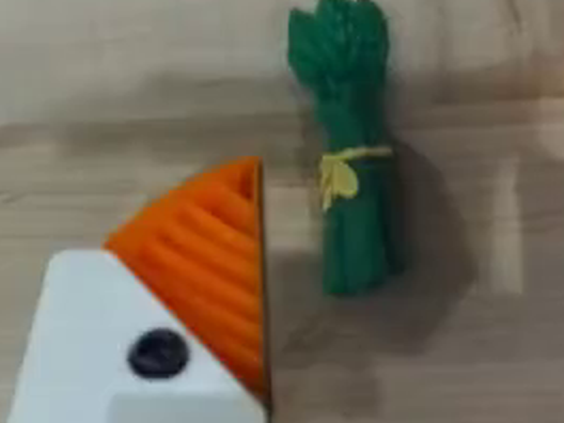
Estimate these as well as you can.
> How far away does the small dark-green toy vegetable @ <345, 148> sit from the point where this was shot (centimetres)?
16.2 cm
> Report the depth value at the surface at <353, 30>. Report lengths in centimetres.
15.9 cm
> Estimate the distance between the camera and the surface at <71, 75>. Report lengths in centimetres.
16.6 cm
